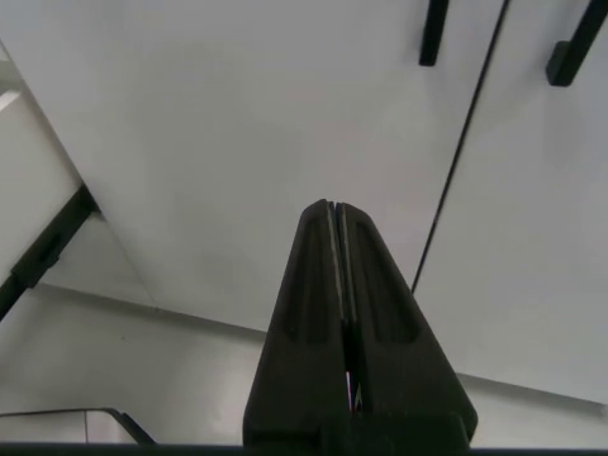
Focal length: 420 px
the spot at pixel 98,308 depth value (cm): 80
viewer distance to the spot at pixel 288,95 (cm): 33
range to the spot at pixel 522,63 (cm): 27
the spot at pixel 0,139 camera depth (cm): 41
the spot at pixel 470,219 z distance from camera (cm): 38
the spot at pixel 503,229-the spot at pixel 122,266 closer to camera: spot at pixel 503,229
